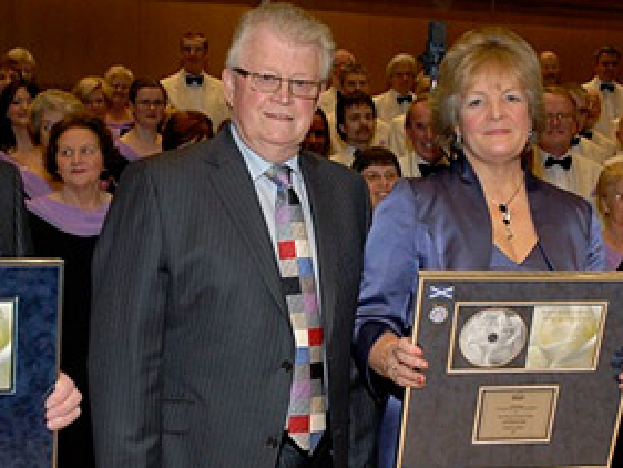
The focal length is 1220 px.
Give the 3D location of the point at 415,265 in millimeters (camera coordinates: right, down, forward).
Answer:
(253, 76, 2972)

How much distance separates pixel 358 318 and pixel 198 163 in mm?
561

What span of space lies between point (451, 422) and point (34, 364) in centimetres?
99

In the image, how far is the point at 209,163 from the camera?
2.80 m

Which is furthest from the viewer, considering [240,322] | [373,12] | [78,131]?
[373,12]

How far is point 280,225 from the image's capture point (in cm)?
284

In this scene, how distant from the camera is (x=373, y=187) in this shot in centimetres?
617

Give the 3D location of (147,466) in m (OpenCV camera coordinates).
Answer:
(-0.36, 0.51, 2.67)

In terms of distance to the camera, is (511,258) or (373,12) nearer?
(511,258)

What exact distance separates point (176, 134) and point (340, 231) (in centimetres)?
393

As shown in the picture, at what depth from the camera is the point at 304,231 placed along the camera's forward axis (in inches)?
113

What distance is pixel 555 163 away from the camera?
8.72 m

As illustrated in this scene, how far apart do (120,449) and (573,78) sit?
1395 centimetres

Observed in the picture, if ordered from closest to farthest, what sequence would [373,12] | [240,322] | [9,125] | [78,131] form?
1. [240,322]
2. [78,131]
3. [9,125]
4. [373,12]

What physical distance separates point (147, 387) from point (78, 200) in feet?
8.70

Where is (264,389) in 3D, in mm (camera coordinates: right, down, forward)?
(-103, 343, 2693)

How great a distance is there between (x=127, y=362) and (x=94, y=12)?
11.7 metres

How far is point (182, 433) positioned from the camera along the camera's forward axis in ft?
8.94

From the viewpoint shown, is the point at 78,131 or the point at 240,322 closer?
the point at 240,322

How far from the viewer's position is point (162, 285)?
106 inches

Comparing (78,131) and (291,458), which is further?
(78,131)

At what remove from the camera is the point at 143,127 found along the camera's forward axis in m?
8.51

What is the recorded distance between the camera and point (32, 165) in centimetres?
651
